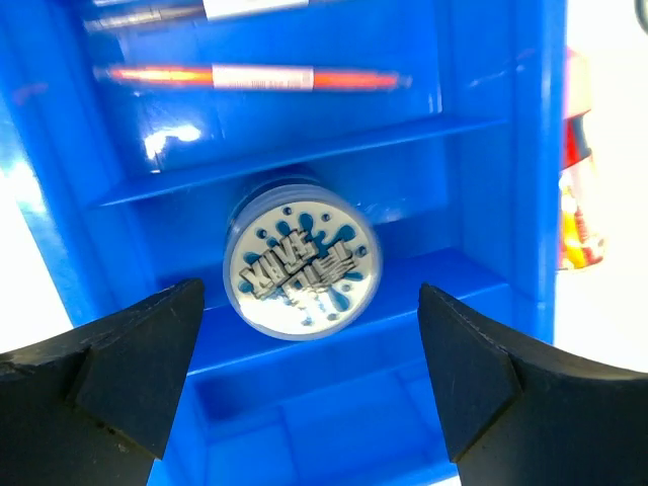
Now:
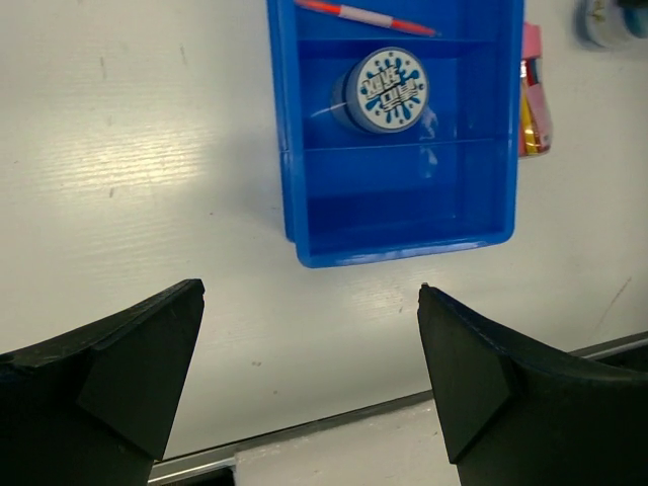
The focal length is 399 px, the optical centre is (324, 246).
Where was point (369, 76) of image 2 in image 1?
[250, 260]
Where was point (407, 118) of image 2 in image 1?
[344, 309]
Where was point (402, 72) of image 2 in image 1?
[318, 236]
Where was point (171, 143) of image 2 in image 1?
out of view
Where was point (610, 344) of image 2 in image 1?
out of view
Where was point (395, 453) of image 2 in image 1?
out of view
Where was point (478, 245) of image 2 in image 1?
hidden
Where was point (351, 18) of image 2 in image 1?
[239, 95]
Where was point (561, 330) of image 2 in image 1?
hidden
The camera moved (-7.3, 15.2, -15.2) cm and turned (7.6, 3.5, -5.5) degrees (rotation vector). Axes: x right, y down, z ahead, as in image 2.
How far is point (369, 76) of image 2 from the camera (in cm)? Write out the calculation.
Match in image 1: (250, 260)
Lens distortion: small
With the camera's turn undone = (250, 260) rotated by (-7.6, -3.5, 5.5) degrees = (220, 305)
Shift in y = 305 - 76 = 229 px
Pixels from centre = 305 - 246 = 59 px
Depth = (focal length * move down - pixels from centre * move ahead) / shift = (399 * 15.2 - 59 * (-15.2)) / 229 = (6064.8 - (-896.8)) / 229 = 6961.6 / 229 = 30.4 cm
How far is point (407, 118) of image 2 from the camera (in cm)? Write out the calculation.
Match in image 1: (344, 309)
Lens distortion: small
With the camera's turn undone = (344, 309) rotated by (-7.6, -3.5, 5.5) degrees = (311, 365)
Shift in y = 365 - 118 = 247 px
Pixels from centre = 365 - 246 = 119 px
Depth = (focal length * move down - pixels from centre * move ahead) / shift = (399 * 15.2 - 119 * (-15.2)) / 247 = (6064.8 - (-1808.8)) / 247 = 7873.6 / 247 = 31.9 cm
